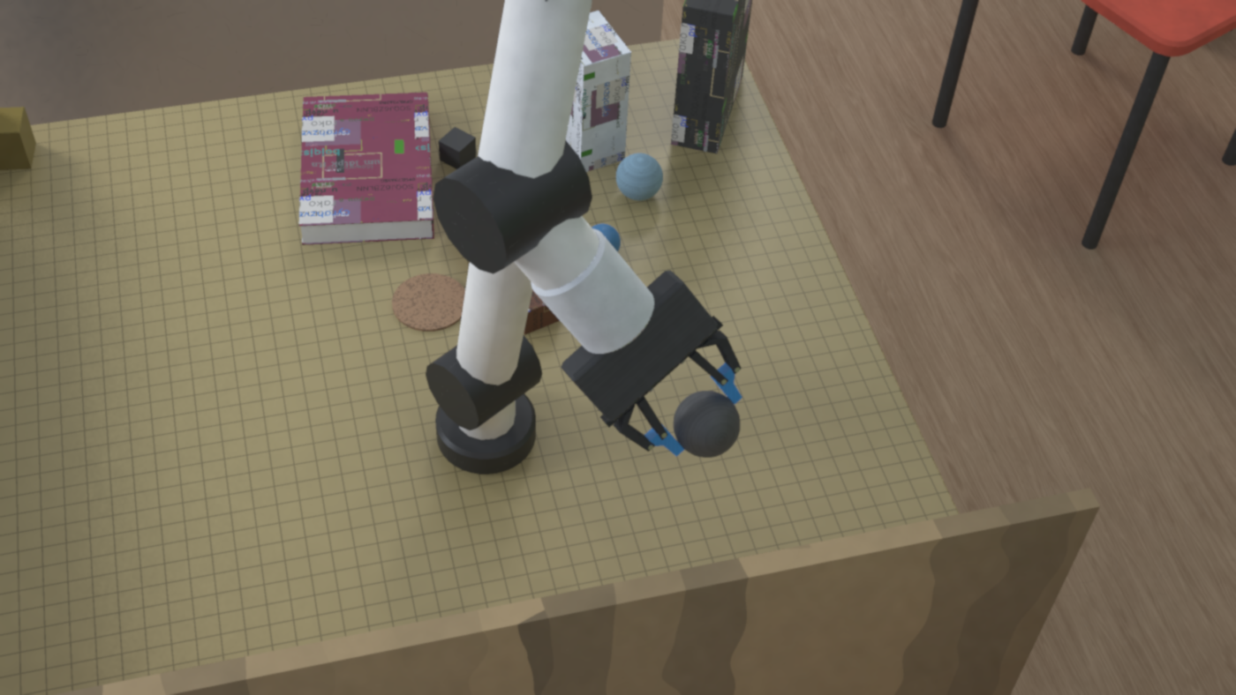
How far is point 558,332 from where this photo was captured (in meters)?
1.784

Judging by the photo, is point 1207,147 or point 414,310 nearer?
point 414,310

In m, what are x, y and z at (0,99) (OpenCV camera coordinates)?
(-0.906, -0.365, 2.333)

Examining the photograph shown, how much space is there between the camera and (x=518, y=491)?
1.641 m

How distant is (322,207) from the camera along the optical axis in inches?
72.87

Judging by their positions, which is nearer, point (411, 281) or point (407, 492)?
point (407, 492)

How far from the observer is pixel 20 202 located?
1.882m

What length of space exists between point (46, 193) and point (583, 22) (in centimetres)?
101.4

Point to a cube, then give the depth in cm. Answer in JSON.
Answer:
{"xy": [457, 148], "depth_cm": 192.5}

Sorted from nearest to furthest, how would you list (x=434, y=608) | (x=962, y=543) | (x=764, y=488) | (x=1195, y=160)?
(x=962, y=543), (x=434, y=608), (x=764, y=488), (x=1195, y=160)

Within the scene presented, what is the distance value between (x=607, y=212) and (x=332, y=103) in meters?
0.374

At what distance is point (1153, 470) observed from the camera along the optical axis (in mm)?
2476

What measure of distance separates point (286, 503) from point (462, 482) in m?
0.179

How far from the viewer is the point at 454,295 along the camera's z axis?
1808mm

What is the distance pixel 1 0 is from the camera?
2210 millimetres

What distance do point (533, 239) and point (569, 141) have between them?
810mm

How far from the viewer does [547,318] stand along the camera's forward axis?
1.779m

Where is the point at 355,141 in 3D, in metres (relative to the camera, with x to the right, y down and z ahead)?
(-0.318, -0.250, 1.926)
